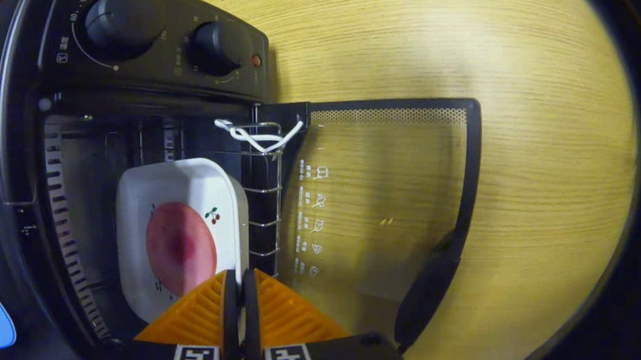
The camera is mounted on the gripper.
camera-to-small red indicator at (x=255, y=61) distance	161 mm
dist the point at (x=383, y=182) to the small red indicator at (x=255, y=61)	131 mm
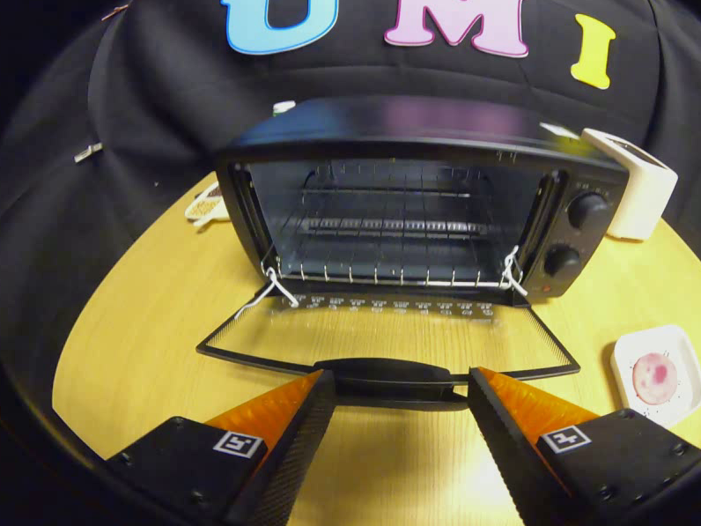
camera-to-white boxy container at (x=638, y=182) distance	244 mm
dist the thin metal hinge link at (x=272, y=285) to the white boxy container at (x=638, y=182)	512 mm
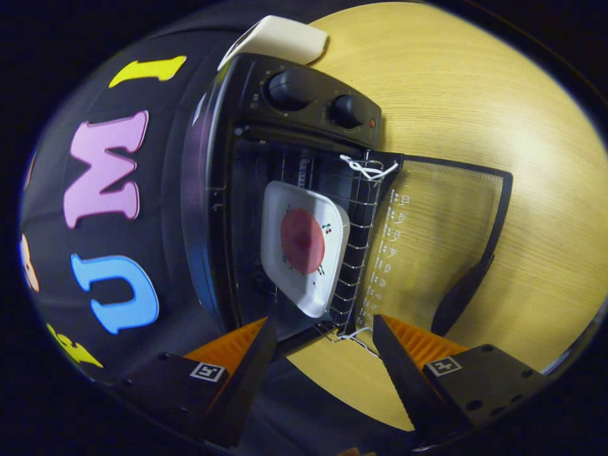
camera-to-black toaster oven at (x=268, y=113) distance	117 mm
dist the black toaster oven at (x=268, y=113) to the white square plate at (x=303, y=244)	147 mm
